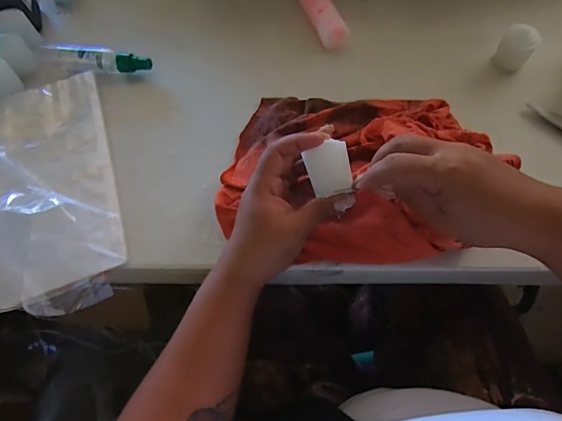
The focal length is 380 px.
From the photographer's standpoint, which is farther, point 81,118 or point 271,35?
point 271,35

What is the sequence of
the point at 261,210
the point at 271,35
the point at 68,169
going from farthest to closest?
the point at 271,35 > the point at 68,169 > the point at 261,210

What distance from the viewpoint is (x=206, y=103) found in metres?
0.456

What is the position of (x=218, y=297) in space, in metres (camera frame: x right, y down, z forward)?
(-0.048, 0.067, 0.299)

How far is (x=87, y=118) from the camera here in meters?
0.452

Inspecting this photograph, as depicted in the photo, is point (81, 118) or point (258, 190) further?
point (81, 118)

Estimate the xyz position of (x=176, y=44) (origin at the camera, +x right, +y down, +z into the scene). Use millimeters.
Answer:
(-139, -222, 511)

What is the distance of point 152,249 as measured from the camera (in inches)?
14.80

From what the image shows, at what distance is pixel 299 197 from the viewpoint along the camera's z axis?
13.74 inches

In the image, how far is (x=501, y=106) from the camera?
0.414 metres

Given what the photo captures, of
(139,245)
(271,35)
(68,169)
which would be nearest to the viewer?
(139,245)

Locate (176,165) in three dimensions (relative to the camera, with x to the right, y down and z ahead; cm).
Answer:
(-11.3, -4.9, 41.9)

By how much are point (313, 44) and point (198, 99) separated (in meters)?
0.161

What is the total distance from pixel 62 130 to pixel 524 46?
52.7 centimetres

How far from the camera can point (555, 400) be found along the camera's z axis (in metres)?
0.670

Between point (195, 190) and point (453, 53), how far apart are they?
351 mm

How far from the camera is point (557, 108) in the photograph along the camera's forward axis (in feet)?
1.317

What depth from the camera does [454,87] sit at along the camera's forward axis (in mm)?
434

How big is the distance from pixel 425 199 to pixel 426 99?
0.685ft

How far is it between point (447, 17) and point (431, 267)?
0.356 meters

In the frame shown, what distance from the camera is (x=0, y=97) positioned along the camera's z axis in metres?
0.470

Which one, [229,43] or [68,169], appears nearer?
[68,169]

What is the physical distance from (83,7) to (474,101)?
1.805 ft
